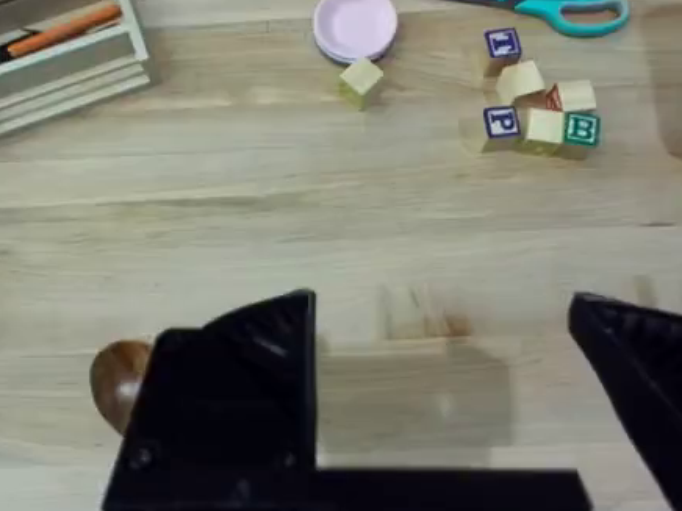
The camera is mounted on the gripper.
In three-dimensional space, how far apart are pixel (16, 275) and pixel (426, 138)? approximately 397 mm
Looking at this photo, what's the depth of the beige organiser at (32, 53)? approximately 519 mm
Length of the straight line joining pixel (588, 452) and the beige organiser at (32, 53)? approximately 600 mm
